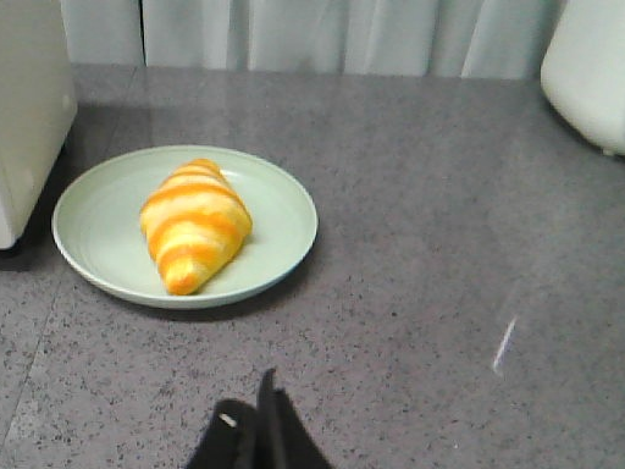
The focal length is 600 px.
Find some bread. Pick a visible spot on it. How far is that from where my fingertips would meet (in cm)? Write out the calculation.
Where the fingertips would meet: at (258, 444), depth ≈ 11.7 cm
Bread: at (195, 222), depth ≈ 41.7 cm
Ahead = object depth − fingertip depth = 41.7 − 11.7 = 30.0 cm
Right of the fingertips ≈ -3.6 cm
Down from the fingertips ≈ -7.1 cm
Distance = √(ahead² + right² + down²) = √(30.0² + (-3.6)² + (-7.1)²) = 31.0 cm
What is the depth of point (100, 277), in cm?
42.0
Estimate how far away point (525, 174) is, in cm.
56.5
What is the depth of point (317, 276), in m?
0.445
